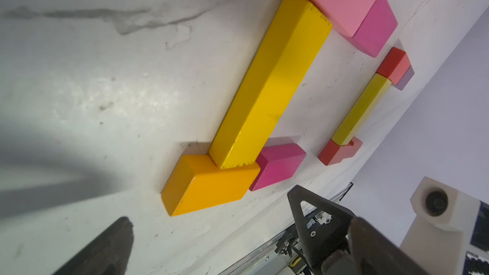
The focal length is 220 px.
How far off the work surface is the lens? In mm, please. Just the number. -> 75
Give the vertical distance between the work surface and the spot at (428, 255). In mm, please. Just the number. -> 123
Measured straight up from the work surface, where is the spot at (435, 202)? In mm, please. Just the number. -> 105
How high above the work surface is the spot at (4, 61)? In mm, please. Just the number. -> 0
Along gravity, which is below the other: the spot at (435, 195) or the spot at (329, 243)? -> spot at (329, 243)
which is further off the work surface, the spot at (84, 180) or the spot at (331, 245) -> spot at (331, 245)
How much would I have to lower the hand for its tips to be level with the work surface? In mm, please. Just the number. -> 47
